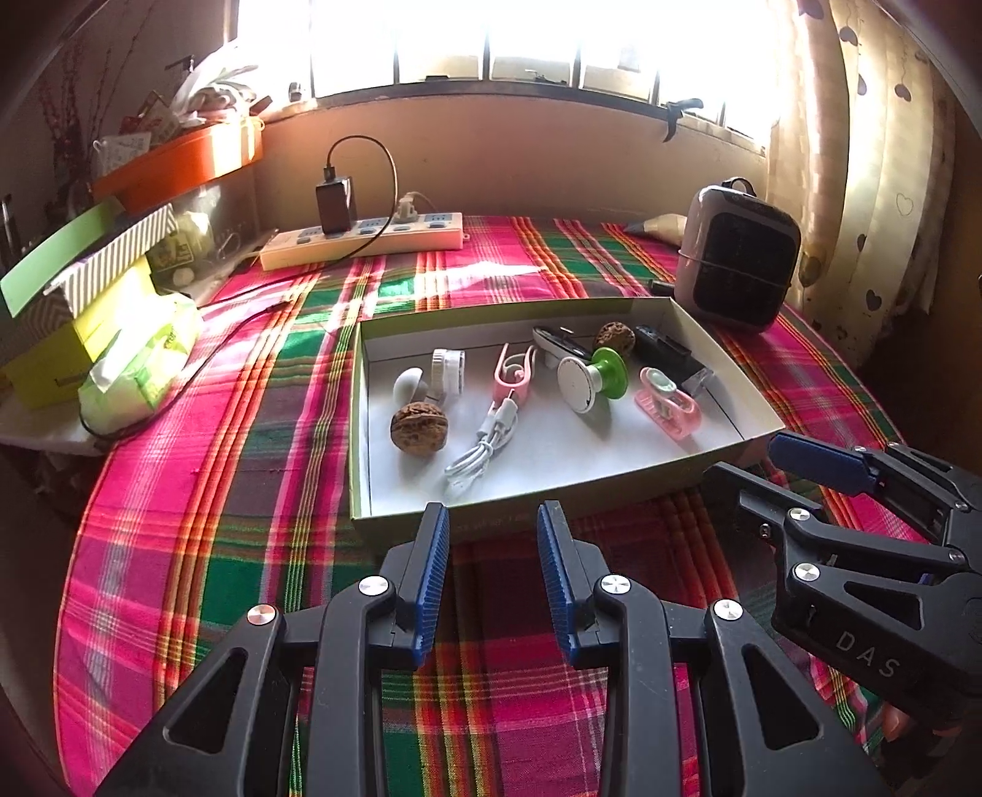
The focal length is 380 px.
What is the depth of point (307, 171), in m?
0.458
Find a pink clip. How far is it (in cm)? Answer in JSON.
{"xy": [660, 400], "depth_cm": 21.1}
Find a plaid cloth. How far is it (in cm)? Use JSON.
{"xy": [216, 513], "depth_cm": 16.7}
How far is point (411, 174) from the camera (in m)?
0.493
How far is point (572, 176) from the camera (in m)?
0.509
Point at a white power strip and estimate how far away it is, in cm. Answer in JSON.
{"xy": [434, 230], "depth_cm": 38.3}
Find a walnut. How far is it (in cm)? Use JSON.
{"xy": [417, 430], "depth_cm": 18.5}
